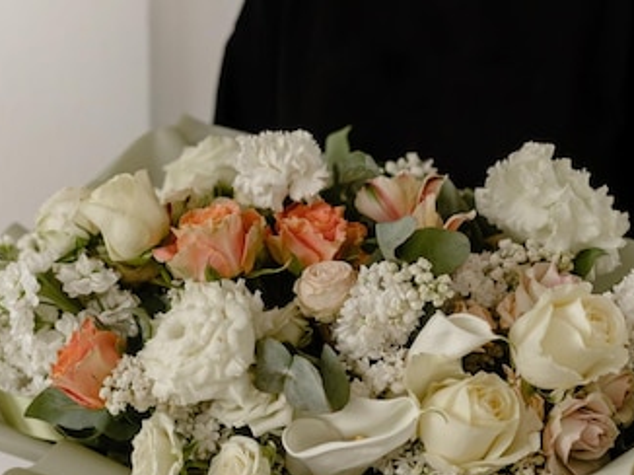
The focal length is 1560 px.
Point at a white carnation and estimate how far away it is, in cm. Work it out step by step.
Pixel: (551, 203)
Opposite edges: (487, 176), (623, 234)
Apparent size = √((623 - 487)² + (234 - 176)²) = 148 px
True size ≈ 8.0 cm
Depth = focal length · true size / apparent size = 1560 · 8.0 / 148 = 84.3 cm
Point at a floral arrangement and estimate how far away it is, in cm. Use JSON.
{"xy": [335, 324], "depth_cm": 81.7}
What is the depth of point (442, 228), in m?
0.820
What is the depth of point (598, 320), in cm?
78.4
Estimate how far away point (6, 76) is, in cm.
111.7
